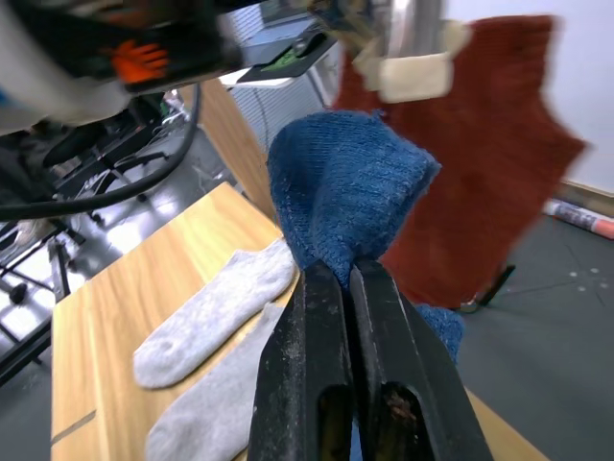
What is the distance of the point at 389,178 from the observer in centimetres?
10.3

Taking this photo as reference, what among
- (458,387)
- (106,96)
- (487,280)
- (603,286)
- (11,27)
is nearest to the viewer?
(458,387)

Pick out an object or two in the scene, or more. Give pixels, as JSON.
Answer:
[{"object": "rust red sock", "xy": [479, 164]}]

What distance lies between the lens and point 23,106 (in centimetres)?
9.0

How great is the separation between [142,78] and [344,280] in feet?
0.241

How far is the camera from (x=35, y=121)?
3.74 inches

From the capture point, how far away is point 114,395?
34.8 cm

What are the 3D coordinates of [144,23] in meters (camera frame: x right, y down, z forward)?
(-0.040, -0.051, 0.089)

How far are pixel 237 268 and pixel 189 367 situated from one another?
4.22 inches

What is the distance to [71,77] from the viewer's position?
94 mm

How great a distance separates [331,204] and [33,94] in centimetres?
7.9

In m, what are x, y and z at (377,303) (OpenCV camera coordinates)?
(0.013, 0.014, 0.072)

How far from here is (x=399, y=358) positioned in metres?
0.061

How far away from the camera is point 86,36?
3.47 inches

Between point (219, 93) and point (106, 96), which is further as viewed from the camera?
point (219, 93)

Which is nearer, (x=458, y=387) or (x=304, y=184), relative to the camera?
(x=458, y=387)

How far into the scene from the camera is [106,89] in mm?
103
